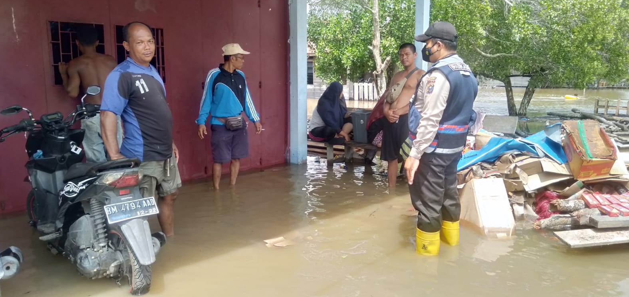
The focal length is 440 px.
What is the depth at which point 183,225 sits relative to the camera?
4.58 metres

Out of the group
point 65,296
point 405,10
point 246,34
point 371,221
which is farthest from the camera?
point 405,10

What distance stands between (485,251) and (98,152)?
3.43 m

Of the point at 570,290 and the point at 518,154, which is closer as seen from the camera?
the point at 570,290

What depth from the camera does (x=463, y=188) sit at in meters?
4.81

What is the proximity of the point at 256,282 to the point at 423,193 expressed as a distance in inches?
61.1

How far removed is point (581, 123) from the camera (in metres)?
5.02

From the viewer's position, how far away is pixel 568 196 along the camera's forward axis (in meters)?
4.96

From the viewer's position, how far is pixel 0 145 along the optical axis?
4580 mm

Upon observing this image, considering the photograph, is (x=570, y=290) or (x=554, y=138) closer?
(x=570, y=290)

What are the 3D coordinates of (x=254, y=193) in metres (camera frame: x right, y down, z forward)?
(-0.79, 0.59, 5.84)

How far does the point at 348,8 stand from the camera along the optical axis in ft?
51.8

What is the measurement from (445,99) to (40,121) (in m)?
3.13

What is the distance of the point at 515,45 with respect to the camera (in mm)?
13015

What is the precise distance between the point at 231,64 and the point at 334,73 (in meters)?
10.2

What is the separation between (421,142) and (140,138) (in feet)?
7.31

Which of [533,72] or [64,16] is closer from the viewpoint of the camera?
[64,16]

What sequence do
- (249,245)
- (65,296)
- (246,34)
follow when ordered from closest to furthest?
(65,296) → (249,245) → (246,34)

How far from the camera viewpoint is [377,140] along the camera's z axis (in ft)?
23.5

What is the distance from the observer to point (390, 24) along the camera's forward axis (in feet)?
45.6

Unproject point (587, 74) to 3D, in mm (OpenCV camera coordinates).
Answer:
(7836, -2122, 12741)

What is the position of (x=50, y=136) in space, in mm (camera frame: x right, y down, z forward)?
(-2078, -98, 3514)

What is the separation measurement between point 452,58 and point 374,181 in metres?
3.16
